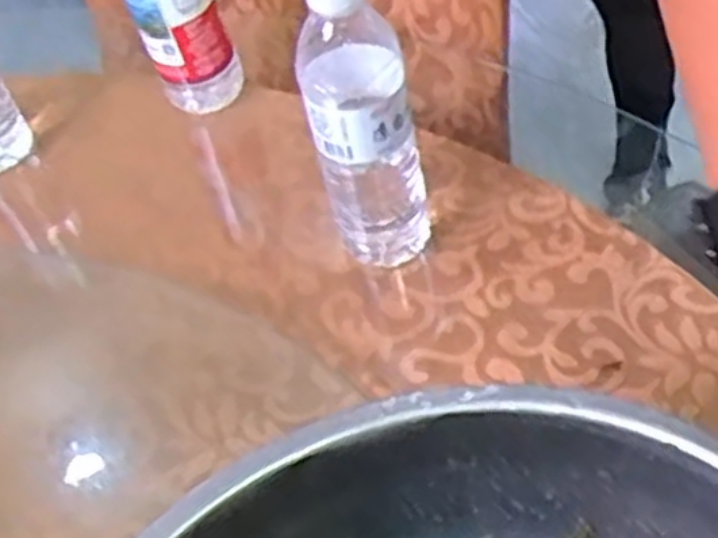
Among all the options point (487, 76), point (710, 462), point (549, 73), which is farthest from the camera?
point (549, 73)

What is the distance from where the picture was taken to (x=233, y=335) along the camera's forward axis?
0.664 meters

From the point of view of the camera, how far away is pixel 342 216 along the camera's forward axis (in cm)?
67.0

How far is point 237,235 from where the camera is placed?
0.723m

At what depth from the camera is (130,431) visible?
634 mm

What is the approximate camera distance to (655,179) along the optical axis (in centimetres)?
154.8

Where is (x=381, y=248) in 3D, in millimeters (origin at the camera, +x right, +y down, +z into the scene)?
(16, -14, 672)

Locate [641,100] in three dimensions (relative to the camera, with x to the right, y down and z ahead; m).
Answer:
(0.427, -0.255, 1.461)

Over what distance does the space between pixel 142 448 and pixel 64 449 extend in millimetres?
50

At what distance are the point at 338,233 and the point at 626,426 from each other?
34.0cm

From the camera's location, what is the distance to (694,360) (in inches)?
23.60

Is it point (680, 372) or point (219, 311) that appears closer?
point (680, 372)

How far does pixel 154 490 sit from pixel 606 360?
0.289 meters

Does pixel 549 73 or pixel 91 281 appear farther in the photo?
pixel 549 73

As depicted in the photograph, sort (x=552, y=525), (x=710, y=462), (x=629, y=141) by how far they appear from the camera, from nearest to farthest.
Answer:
(x=710, y=462) < (x=552, y=525) < (x=629, y=141)

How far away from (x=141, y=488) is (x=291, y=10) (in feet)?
1.586

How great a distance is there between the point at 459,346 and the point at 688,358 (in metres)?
0.146

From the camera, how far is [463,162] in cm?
72.3

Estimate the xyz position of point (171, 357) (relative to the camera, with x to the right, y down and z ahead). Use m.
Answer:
(-0.123, 0.059, 0.664)

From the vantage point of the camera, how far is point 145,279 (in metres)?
0.708

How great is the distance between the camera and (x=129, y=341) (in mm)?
677

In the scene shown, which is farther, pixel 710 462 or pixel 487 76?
pixel 487 76

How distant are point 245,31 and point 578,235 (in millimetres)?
402
